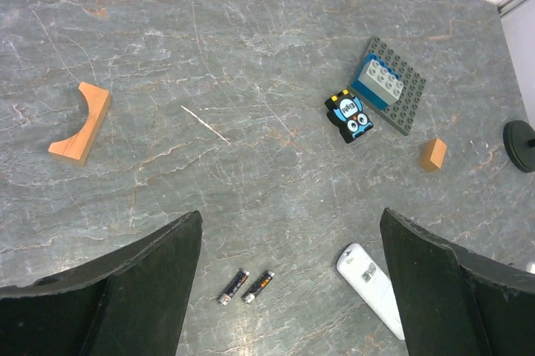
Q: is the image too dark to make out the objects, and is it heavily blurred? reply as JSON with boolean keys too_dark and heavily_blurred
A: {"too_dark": false, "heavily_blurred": false}
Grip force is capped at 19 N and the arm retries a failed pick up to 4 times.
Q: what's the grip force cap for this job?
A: 19 N
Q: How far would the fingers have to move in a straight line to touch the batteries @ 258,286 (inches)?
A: Around 8.9 inches.
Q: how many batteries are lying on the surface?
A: two
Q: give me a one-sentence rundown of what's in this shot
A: Dark gripper fingers hover over a grey veined surface with toy bricks, an owl-shaped item, wooden-looking blocks, batteries and a white remote-like device scattered on it.
